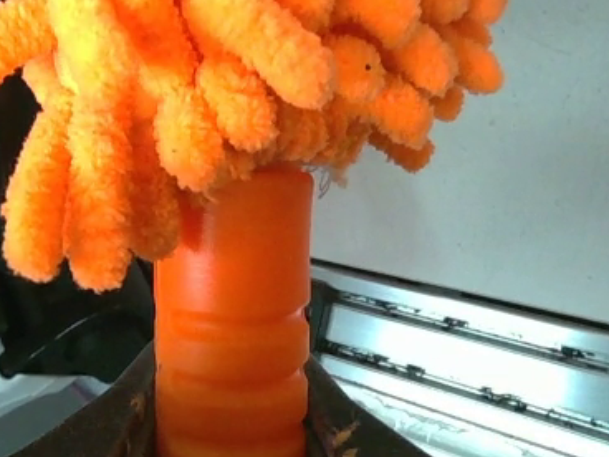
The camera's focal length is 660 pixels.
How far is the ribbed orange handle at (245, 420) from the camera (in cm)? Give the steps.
True span ≈ 2.2 cm
Opposite edges: (158, 419), (302, 422)
Span in pixels = sqrt((302 - 158)^2 + (422 - 419)^2) = 144 px
Distance from the camera = focal length * true span / span in pixels = 660 * 2.2 / 144 = 10.1 cm
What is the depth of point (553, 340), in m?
0.318
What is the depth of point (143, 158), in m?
0.081
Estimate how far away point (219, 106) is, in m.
0.077
